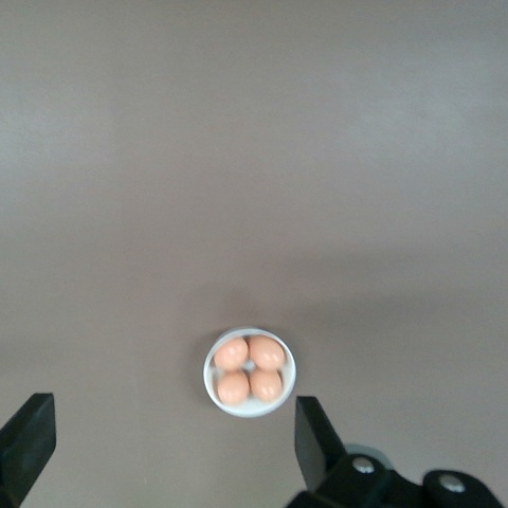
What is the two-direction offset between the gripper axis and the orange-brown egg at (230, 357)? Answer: Right: 1.8 inches and down: 4.3 inches.
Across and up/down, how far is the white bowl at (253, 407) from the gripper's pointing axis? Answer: Right: 3.0 inches and down: 7.2 inches.
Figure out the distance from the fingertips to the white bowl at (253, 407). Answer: 16.0 inches.
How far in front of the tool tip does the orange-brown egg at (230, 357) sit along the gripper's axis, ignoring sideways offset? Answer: 13.5 inches.
